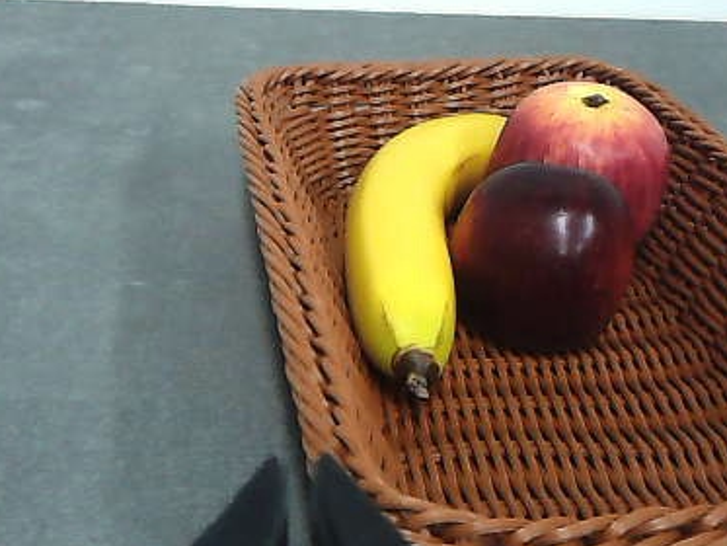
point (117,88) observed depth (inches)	22.6
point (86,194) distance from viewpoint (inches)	17.6
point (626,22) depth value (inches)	29.7
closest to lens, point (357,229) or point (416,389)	point (416,389)
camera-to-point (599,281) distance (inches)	12.4
